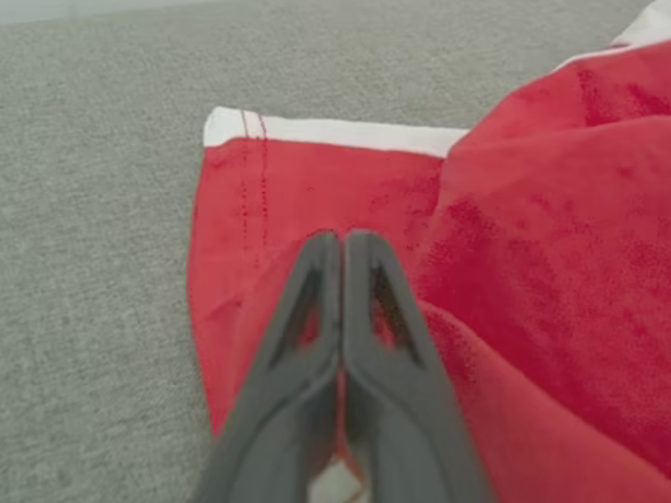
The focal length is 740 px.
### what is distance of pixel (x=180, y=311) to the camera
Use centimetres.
It's about 18.5cm away.

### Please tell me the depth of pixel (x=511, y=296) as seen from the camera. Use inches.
Somewhere near 6.0in.

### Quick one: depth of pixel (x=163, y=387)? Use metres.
Maybe 0.168m.

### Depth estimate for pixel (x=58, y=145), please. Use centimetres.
Its depth is about 23.3cm.

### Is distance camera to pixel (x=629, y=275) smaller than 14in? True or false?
True.

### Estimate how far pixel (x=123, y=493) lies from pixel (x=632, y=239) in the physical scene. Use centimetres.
Close to 11.6cm.

